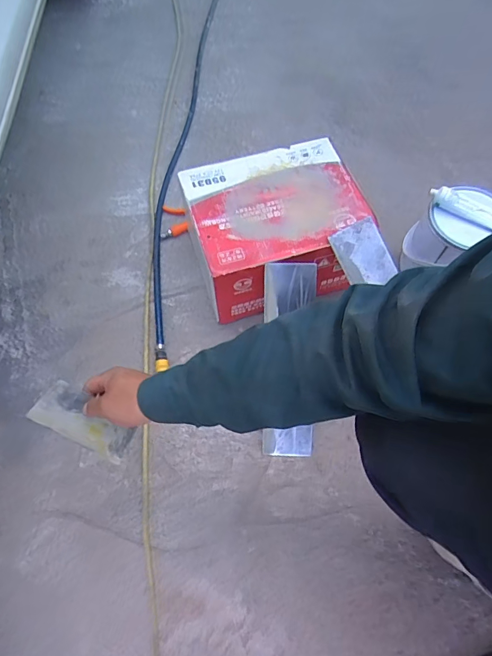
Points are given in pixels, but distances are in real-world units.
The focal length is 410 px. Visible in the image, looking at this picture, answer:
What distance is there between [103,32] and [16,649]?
154.1cm

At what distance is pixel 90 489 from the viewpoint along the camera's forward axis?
28.12 inches

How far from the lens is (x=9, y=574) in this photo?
0.657 m

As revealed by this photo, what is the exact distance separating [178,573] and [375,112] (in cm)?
114.0

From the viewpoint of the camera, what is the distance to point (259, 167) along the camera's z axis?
2.567ft

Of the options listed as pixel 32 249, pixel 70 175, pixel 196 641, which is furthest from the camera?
pixel 70 175

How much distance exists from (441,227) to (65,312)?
0.757 m

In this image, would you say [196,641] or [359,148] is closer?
[196,641]

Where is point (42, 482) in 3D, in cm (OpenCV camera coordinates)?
(-35.7, 27.2, 72.1)

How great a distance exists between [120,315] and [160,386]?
0.410 meters

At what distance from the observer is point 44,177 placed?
1039mm

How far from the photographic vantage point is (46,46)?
1200 mm

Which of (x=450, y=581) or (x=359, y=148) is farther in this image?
(x=359, y=148)

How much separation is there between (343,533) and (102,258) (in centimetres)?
73.1

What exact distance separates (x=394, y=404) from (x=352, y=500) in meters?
0.429

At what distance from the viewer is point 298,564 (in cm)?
66.5

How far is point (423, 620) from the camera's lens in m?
0.635

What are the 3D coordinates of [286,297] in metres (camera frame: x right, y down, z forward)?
(0.070, -0.054, 0.715)

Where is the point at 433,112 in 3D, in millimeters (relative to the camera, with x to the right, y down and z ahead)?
(515, -591, 1123)

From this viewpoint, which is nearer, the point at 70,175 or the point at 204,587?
the point at 204,587

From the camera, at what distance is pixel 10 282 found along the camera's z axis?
89.3cm

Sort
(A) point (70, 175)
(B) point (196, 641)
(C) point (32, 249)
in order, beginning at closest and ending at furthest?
(B) point (196, 641) < (C) point (32, 249) < (A) point (70, 175)

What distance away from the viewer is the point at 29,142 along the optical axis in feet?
3.580
